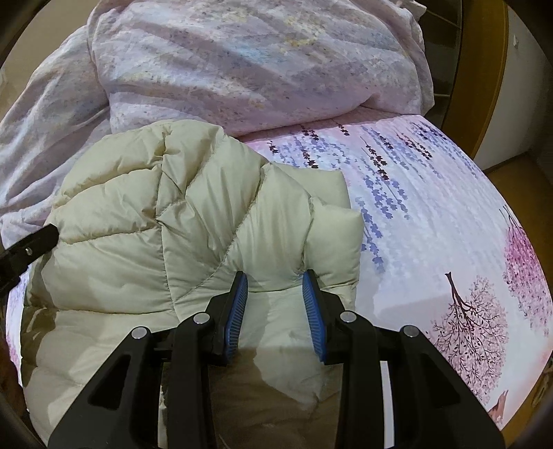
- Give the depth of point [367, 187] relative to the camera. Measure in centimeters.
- 22.6cm
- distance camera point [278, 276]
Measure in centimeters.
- 11.7cm
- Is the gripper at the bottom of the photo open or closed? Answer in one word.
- Open
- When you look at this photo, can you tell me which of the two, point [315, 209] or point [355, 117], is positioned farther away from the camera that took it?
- Point [355, 117]
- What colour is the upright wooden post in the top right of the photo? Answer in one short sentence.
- The post is brown.
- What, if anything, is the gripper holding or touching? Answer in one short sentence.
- It is touching a piece of crumpled, puckered fabric on the bed.
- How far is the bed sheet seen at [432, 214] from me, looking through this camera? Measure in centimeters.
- 19.4cm
